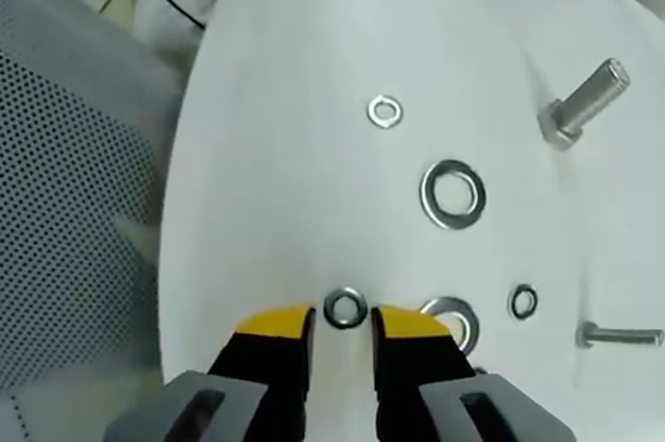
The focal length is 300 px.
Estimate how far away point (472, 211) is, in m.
0.14
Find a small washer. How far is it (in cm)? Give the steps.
Location: (383, 110)
Edge pixels: (372, 99), (397, 124)
Apparent size = √((397 - 372)² + (124 - 99)²) = 35 px
Physical size ≈ 1.9 cm
Depth = focal length × physical size / apparent size = 300 × 1.9 / 35 = 16.3 cm
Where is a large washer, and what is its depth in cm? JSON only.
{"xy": [452, 190], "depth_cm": 13.9}
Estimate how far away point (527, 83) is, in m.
0.16
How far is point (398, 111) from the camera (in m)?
0.15
